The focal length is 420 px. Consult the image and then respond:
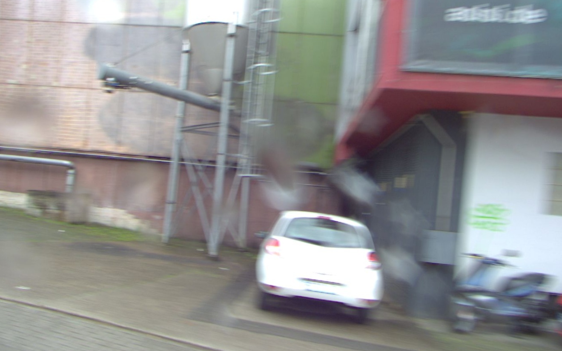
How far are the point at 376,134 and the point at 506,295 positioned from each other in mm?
4057

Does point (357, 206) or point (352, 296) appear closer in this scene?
point (352, 296)

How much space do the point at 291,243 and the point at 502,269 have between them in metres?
3.22

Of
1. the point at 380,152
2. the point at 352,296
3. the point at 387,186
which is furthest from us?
the point at 380,152

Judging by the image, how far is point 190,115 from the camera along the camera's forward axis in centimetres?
1520

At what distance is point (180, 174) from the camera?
14732 millimetres

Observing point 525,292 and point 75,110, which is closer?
point 525,292

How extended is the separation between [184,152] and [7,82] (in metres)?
8.35

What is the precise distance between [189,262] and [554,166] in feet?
26.5

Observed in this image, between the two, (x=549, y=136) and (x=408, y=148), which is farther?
(x=408, y=148)

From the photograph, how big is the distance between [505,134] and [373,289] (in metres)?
3.52

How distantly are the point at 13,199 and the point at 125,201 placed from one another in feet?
14.4

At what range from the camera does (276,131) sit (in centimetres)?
1503

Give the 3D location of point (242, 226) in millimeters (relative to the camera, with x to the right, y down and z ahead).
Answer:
(-1378, 1704, 14493)

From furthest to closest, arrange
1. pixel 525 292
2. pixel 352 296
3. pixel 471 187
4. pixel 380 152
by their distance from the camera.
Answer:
1. pixel 380 152
2. pixel 471 187
3. pixel 525 292
4. pixel 352 296

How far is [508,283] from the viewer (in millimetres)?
6507

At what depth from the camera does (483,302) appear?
609 centimetres

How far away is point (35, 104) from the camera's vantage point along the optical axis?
15.4 m

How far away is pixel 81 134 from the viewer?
15239 mm

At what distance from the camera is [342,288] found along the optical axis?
18.6 ft

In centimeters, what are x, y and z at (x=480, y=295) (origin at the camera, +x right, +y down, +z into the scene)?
(283, 166, 614)

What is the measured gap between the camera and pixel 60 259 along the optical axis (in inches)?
324

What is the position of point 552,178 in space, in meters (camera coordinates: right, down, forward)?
(4.45, 0.08, 7.37)
